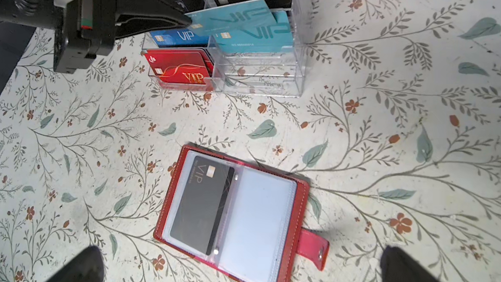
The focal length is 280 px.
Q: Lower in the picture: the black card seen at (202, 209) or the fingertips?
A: The fingertips.
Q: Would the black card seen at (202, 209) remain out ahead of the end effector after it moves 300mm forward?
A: No.
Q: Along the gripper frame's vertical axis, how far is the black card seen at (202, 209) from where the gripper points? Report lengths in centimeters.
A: 14.8cm down.
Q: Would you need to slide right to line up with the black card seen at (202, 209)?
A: No.
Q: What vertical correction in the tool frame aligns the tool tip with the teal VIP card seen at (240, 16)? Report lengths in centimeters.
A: 3.1cm up.
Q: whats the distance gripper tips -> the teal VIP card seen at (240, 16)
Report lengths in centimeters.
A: 23.0cm.
